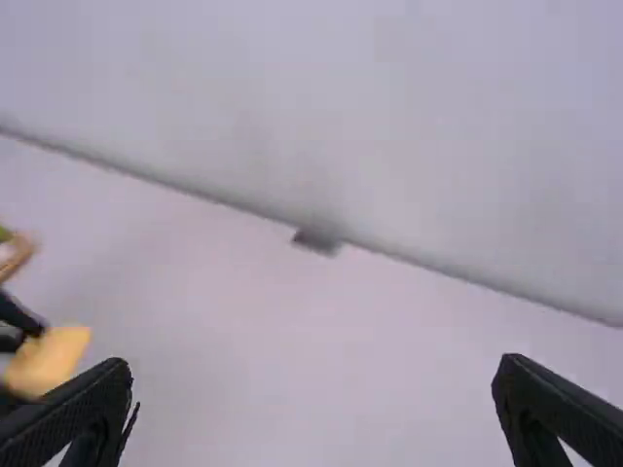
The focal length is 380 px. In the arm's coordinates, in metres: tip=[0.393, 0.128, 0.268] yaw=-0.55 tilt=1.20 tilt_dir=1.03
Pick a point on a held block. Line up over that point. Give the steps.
Held block: pixel (50, 362)
Going straight down, the gripper lands: below the picture
Offset right in the picture ≈ -0.132 m
Offset up in the picture ≈ 0.042 m
Picture right, in the arm's axes = (cos(yaw), sin(yaw)) = (cos(-0.55), sin(-0.55)) = (0.853, -0.523)
Picture up, in the arm's axes = (-sin(yaw), cos(yaw)) = (0.523, 0.853)
Move = offset right · picture right + offset up · picture up = -0.132 · (0.853, -0.523) + 0.042 · (0.523, 0.853) = (-0.091, 0.105) m
Goal = tip + move = (0.393, 0.128) + (-0.091, 0.105) = (0.302, 0.233) m
Length of the move = √((-0.091)² + 0.105²) = 0.139 m
Already lined up (within 0.02 m)? 0.139 ≥ 0.02, so no
